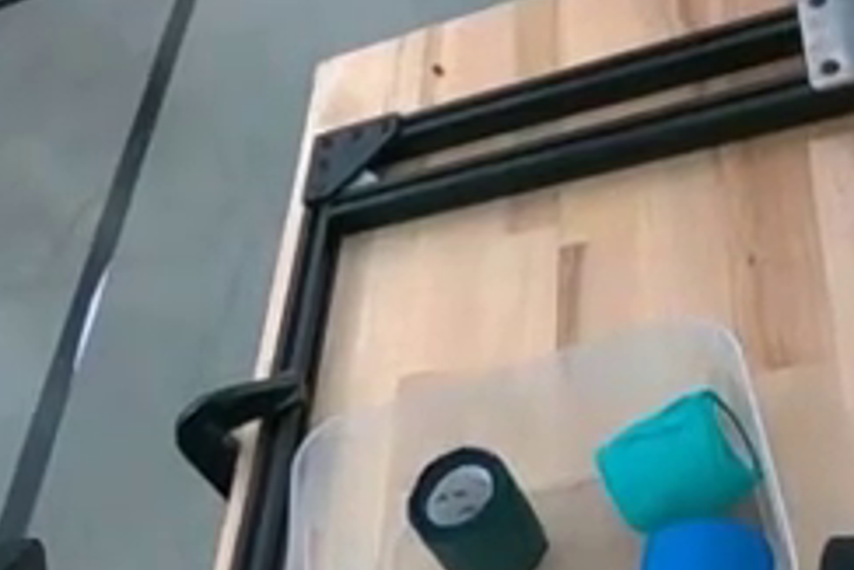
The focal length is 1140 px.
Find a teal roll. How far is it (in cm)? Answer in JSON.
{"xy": [680, 473], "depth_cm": 44.5}
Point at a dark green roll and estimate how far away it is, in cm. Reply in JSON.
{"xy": [470, 512], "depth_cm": 48.0}
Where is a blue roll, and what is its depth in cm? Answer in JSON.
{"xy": [712, 561], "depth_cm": 42.4}
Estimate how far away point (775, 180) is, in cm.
57.0
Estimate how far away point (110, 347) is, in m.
2.266
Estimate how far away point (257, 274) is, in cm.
218.1
